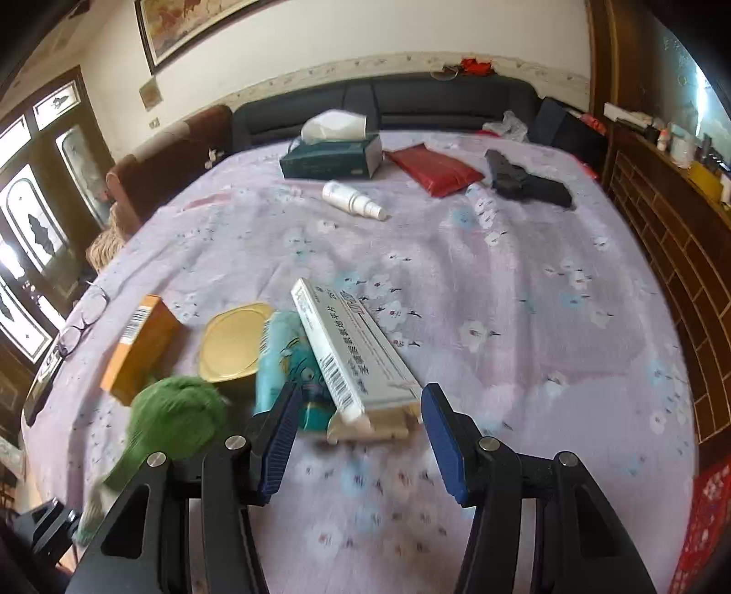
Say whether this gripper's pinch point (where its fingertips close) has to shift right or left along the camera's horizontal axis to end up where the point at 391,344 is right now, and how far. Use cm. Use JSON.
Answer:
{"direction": "right", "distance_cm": 2.1}

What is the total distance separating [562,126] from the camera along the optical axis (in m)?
0.684

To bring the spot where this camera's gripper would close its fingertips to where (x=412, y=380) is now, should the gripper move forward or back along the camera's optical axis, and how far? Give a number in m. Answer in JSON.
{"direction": "forward", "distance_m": 0.038}

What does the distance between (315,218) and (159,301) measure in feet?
0.663

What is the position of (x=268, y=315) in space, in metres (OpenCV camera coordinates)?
(-0.066, -0.001, 0.194)

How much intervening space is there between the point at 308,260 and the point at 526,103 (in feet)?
4.452

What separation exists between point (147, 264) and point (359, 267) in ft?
1.183

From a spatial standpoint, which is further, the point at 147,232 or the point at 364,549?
the point at 147,232

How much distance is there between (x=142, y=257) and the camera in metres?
0.377

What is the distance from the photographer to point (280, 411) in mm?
96

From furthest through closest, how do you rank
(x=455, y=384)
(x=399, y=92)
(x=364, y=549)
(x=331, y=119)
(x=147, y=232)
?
1. (x=399, y=92)
2. (x=147, y=232)
3. (x=331, y=119)
4. (x=455, y=384)
5. (x=364, y=549)

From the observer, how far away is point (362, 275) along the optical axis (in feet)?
0.818

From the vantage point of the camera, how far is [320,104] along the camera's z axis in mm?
1184

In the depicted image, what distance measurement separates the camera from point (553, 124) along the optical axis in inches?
28.18

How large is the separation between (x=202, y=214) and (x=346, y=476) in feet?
1.544

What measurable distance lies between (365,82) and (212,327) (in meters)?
1.515

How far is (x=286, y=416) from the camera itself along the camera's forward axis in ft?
0.316

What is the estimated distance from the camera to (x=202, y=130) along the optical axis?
130.8 cm

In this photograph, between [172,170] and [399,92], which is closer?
[399,92]

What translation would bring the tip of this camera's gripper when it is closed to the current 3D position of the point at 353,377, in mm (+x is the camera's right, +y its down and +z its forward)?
(-4, -5, 11)

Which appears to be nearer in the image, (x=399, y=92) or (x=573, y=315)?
(x=573, y=315)

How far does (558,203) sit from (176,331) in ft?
1.574

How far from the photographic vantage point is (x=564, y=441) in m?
0.130

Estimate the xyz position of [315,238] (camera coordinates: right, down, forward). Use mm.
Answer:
(-49, -85, 297)

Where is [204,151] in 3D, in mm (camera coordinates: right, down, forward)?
(-1004, -1063, 1378)

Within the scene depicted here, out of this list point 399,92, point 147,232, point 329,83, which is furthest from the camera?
point 329,83

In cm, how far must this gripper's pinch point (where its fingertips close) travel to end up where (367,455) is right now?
5.2
